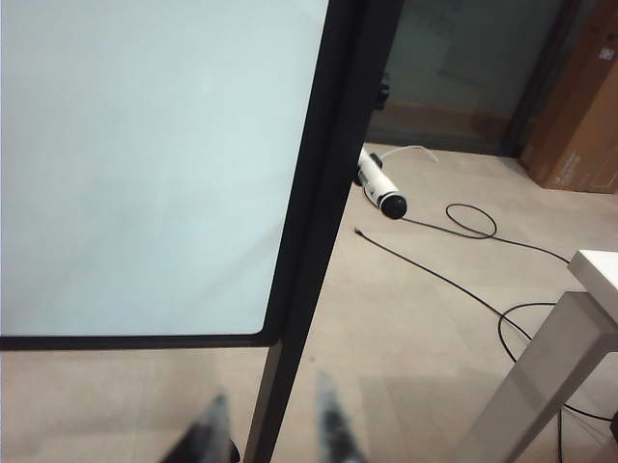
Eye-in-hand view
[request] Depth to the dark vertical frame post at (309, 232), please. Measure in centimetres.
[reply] 30.4 centimetres.
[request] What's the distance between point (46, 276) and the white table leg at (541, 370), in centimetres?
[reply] 49.3 centimetres.
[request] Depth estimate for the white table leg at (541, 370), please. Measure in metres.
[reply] 0.495 metres.
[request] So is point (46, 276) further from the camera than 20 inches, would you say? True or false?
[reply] False.
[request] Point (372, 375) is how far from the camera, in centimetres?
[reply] 119.9 centimetres.
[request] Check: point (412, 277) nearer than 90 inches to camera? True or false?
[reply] True.
